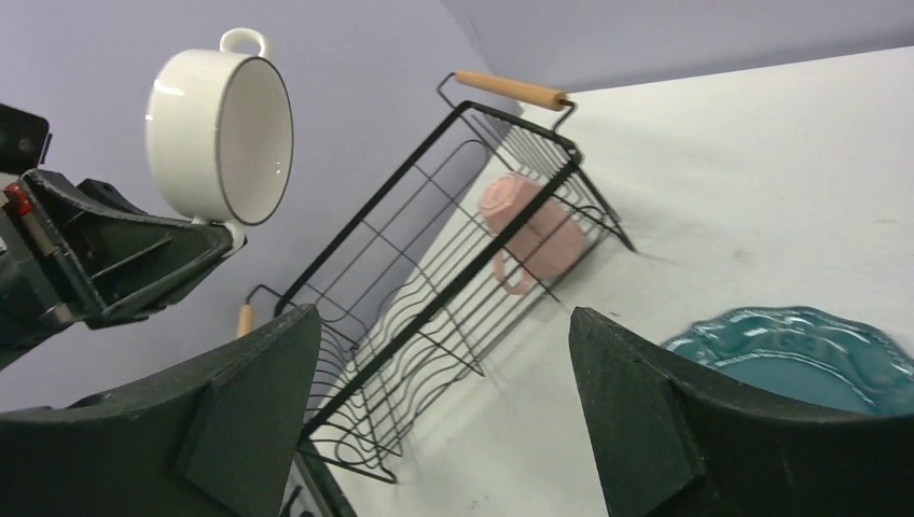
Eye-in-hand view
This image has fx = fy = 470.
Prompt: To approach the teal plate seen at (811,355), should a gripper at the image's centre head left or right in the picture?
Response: right

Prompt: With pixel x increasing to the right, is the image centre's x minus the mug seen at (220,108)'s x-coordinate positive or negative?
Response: positive

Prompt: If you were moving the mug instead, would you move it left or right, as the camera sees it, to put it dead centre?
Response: right

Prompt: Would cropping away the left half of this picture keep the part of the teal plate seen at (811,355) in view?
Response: yes

